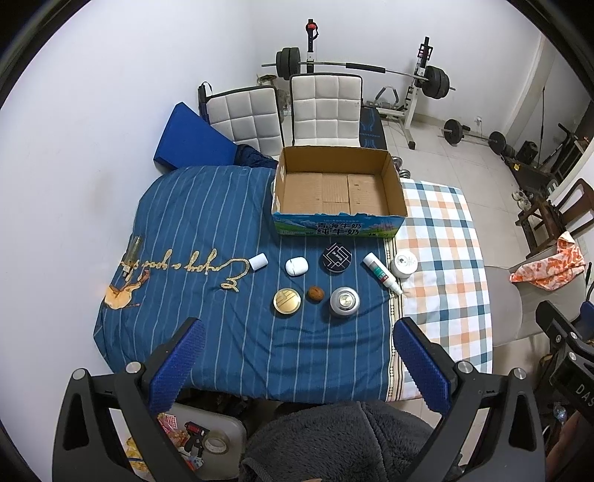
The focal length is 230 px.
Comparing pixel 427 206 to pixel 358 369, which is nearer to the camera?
pixel 358 369

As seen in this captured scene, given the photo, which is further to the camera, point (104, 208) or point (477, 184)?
point (477, 184)

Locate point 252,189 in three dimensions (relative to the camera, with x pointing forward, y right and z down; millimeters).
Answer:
(690, -144, -192)

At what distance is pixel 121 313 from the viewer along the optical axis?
488 millimetres

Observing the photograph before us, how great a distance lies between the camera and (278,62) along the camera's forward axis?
51.90 inches

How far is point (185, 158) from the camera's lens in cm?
78.6

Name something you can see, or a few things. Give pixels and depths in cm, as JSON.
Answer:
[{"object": "table", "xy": [208, 230], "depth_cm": 63.0}, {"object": "cardboard box", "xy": [338, 227], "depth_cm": 56.1}]

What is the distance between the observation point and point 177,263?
582 millimetres

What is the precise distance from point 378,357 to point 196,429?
0.688 metres

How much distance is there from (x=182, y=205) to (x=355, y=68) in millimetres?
1749

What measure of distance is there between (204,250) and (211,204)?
157mm

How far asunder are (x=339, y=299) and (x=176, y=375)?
43.5 centimetres

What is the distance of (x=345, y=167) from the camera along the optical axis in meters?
0.680

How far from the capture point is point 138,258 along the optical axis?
58.7 centimetres

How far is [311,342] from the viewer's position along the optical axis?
49.4 centimetres

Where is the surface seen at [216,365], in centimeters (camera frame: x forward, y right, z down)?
(46.9, -19.4, 27.4)

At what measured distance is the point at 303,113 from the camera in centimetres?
110.8

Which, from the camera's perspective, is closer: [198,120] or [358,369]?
[358,369]
